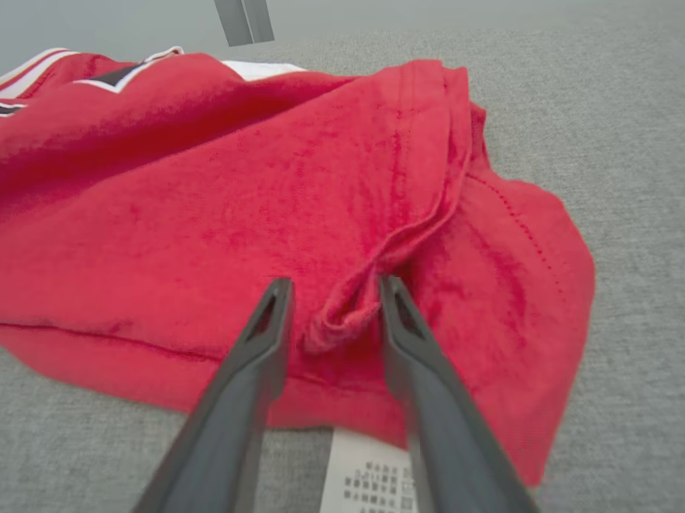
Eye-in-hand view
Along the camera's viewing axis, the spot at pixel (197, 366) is 11.5 centimeters out.
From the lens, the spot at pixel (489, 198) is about 12.7 centimeters away.
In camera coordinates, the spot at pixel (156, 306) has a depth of 12.0 centimeters.
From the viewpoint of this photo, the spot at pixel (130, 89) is 14.3 centimeters away.
